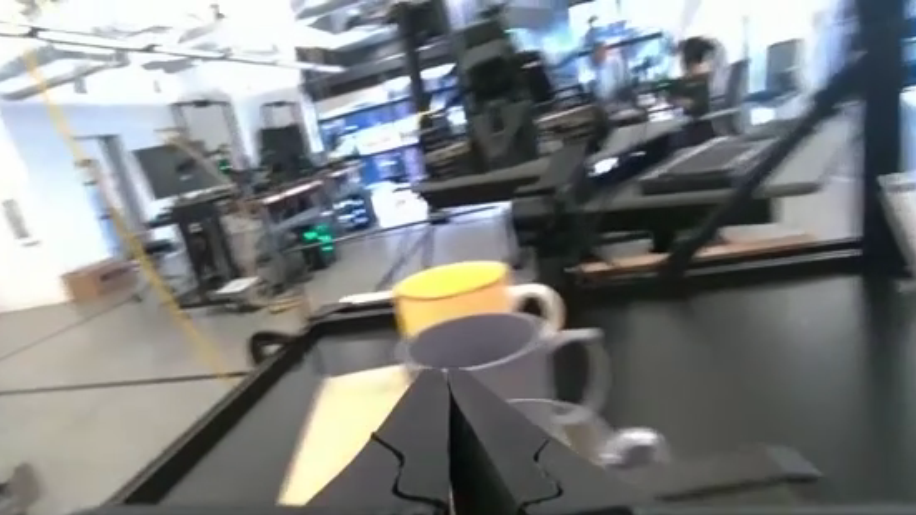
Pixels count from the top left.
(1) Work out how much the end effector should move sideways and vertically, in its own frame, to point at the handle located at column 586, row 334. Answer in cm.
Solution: The in-plane displacement from the gripper axis to the handle located at column 586, row 334 amounts to 10 cm to the right and 7 cm down.
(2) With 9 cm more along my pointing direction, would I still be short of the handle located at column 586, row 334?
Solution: Yes
